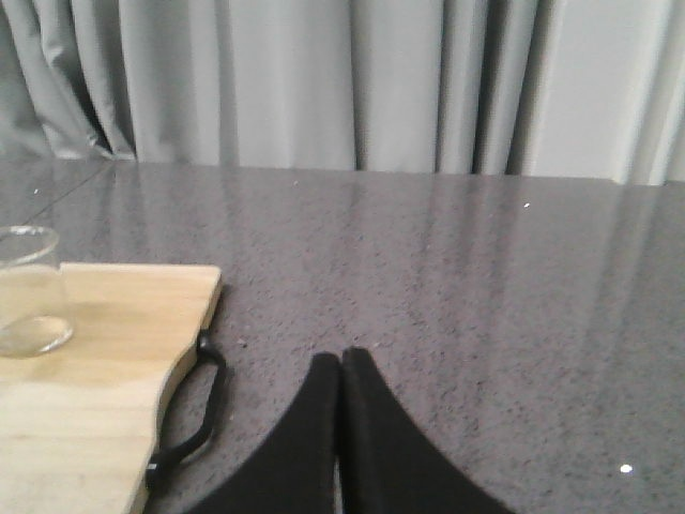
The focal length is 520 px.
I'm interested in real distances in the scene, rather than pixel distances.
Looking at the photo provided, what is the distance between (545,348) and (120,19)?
0.593 metres

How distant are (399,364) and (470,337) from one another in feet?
0.197

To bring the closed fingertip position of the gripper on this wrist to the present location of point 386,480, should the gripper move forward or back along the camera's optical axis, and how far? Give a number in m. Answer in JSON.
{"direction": "back", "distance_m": 0.048}

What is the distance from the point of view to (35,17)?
0.620 meters

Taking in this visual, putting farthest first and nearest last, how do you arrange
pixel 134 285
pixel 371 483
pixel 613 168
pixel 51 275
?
1. pixel 613 168
2. pixel 134 285
3. pixel 51 275
4. pixel 371 483

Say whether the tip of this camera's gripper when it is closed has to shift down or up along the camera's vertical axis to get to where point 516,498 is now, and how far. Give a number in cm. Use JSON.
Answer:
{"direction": "down", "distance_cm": 8.4}

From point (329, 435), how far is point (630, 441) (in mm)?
259

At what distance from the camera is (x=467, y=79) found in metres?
0.671

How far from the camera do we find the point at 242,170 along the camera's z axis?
27.33 inches

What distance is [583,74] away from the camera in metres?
0.665

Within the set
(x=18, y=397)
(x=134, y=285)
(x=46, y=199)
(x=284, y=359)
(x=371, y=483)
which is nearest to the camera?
(x=371, y=483)

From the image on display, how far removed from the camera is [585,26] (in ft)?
2.104

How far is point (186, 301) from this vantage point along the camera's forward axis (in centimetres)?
35.0

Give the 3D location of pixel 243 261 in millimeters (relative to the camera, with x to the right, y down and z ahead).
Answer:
(-88, 14, 447)

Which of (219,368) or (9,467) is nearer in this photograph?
(9,467)

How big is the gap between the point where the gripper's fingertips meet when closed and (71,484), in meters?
0.162

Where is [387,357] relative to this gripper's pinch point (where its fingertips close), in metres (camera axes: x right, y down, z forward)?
(0.026, 0.039, 0.217)

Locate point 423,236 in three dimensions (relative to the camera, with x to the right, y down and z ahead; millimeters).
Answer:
(76, -9, 515)

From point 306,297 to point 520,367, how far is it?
159 millimetres

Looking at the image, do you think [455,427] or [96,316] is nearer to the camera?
[455,427]

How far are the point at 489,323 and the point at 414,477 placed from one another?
0.320 metres

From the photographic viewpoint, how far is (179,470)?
0.249 meters

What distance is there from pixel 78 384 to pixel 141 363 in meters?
0.032

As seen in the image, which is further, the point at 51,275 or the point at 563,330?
the point at 563,330

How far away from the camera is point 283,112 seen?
2.257ft

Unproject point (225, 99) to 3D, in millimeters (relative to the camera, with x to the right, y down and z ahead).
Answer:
(-162, -195, 701)

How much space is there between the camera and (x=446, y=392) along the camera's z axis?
1.003ft
